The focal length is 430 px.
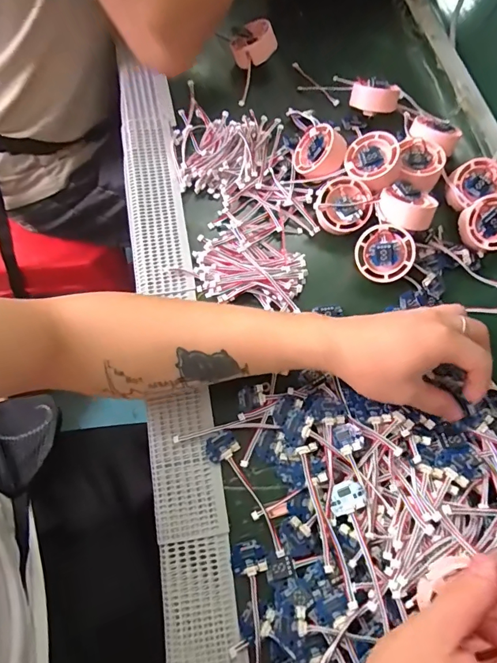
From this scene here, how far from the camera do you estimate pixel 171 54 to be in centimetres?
50.3

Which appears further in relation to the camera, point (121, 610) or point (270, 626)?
point (121, 610)

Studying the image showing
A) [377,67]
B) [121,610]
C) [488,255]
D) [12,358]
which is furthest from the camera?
[377,67]

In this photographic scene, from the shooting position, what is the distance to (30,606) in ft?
1.277

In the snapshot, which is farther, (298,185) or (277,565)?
(298,185)

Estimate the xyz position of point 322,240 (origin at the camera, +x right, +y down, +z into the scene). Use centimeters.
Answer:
(7.9, -9.6, 45.5)

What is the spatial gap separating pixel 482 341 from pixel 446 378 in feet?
0.215

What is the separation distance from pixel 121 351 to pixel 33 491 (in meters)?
0.223

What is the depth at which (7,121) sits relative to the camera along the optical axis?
1.765 feet

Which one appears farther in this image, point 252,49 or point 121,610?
point 252,49

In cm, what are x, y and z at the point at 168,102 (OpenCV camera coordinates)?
(-9.2, -26.1, 49.0)

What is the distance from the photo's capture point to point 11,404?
0.542 m

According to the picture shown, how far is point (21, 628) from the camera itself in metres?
0.372

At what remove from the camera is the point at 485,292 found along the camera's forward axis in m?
0.436

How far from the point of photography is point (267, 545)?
340 millimetres

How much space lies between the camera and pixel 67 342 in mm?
324

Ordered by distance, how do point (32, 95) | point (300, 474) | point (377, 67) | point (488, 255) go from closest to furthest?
point (300, 474) → point (488, 255) → point (32, 95) → point (377, 67)

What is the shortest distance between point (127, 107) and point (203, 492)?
43.4cm

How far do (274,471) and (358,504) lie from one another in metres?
0.071

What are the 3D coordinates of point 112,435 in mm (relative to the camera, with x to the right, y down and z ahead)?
(-181, 139, 572)

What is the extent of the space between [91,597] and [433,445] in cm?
34.4

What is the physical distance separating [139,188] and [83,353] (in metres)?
0.233

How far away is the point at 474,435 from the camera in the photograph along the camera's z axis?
357mm
